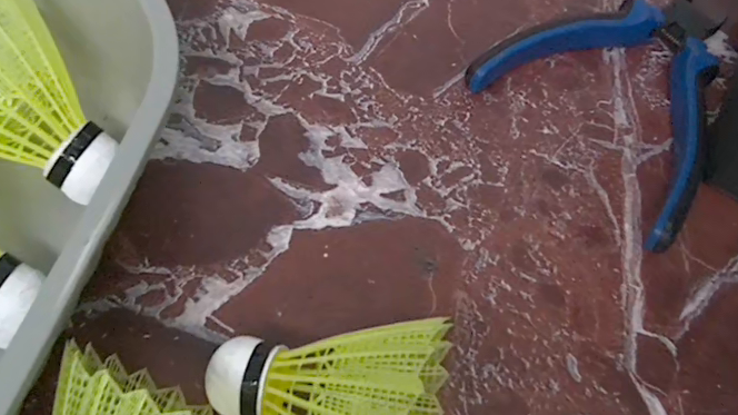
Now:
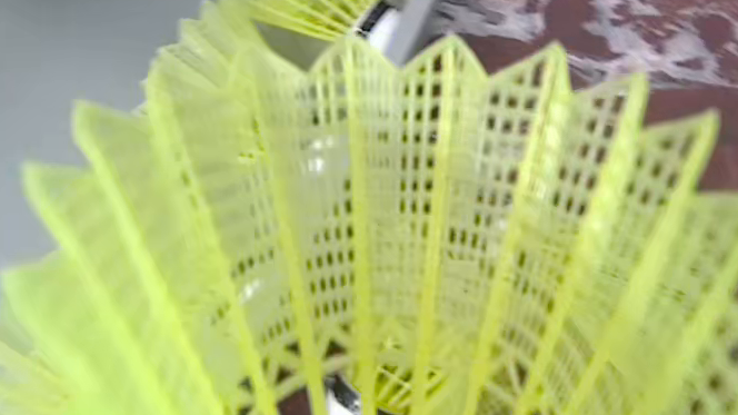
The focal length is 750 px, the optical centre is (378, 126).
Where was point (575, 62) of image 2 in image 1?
[290, 192]
